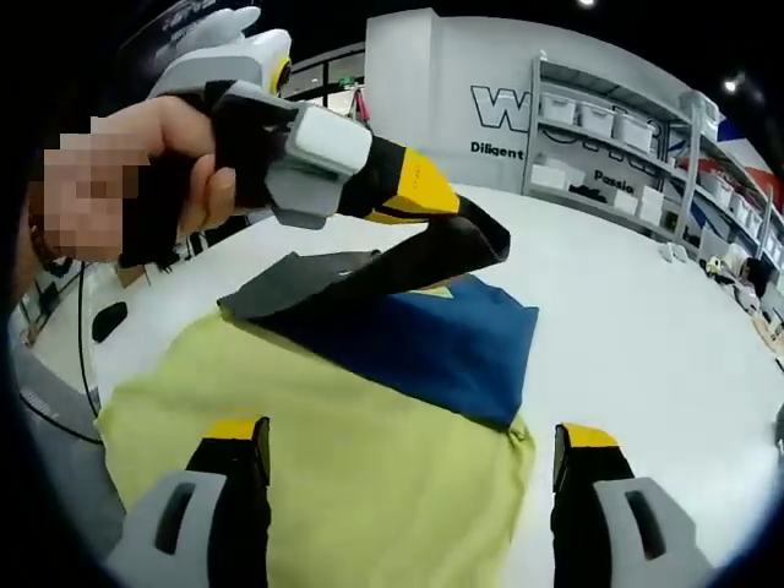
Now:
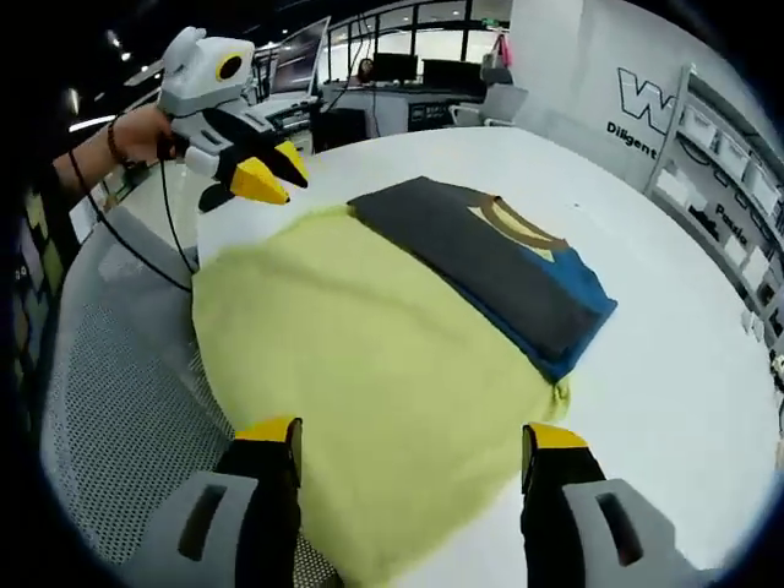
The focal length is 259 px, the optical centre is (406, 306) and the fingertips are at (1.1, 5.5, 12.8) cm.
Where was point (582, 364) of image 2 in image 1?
[528, 392]
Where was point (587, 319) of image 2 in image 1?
[512, 341]
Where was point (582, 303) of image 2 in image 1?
[500, 326]
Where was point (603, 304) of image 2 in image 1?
[523, 316]
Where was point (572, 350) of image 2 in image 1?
[511, 384]
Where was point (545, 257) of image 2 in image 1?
[442, 295]
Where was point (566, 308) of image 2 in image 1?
[485, 339]
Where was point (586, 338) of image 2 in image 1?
[520, 363]
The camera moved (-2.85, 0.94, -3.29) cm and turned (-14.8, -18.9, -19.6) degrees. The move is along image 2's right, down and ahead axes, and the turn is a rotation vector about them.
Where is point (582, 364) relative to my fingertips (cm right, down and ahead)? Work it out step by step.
Match in image 1: (528, 392)
Lens distortion: too large to triangulate
Depth by eye ≈ 19.7 cm
Right of the camera ≈ 16.4 cm
Down from the camera ≈ 5.4 cm
From the fingertips = (right, down, depth) - fingertips = (16.4, 5.4, 19.7) - (1.1, 5.5, 12.8) = (15.3, -0.1, 6.9) cm
Between the fingers? no
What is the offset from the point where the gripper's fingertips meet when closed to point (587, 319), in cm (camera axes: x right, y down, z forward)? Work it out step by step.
Match in image 1: (512, 341)
Lens distortion: too large to triangulate
Depth by eye ≈ 21.6 cm
Right of the camera ≈ 18.2 cm
Down from the camera ≈ 1.3 cm
From the fingertips = (right, down, depth) - fingertips = (18.2, 1.3, 21.6) - (1.1, 5.5, 12.8) = (17.1, -4.2, 8.8) cm
Between the fingers? no
